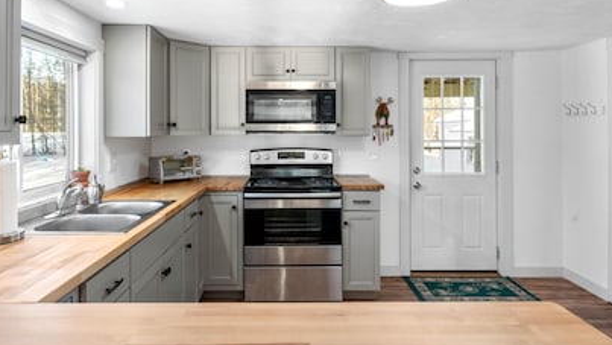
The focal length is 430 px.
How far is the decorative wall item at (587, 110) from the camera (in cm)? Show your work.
Edge pixels: (562, 110), (606, 107)
Real size ≈ 36.2 cm
Size in pixels = √((606 − 562)² + (110 − 107)²) = 44 px
Distance from the camera = focal length × real size / size in pixels = 430 × 36.2 / 44 = 353.8 cm
